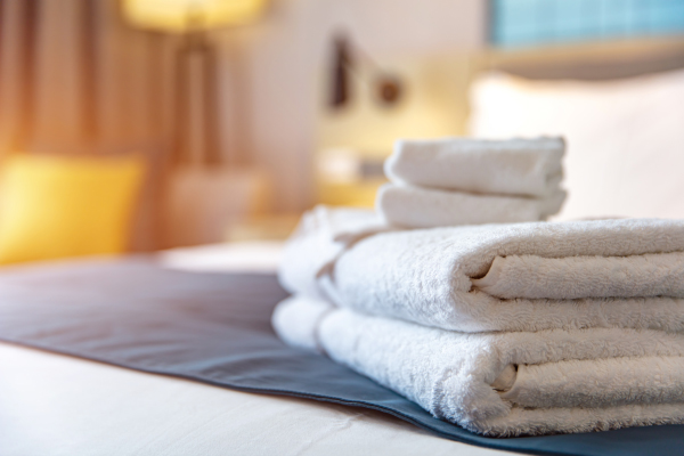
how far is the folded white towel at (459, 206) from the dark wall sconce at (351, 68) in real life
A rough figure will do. 1.6 m
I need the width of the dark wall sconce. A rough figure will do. 0.2 m
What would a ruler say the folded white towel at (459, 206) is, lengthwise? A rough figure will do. 0.2 m
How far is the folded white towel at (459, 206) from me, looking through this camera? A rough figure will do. 0.9 m
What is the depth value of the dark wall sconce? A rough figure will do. 2.4 m
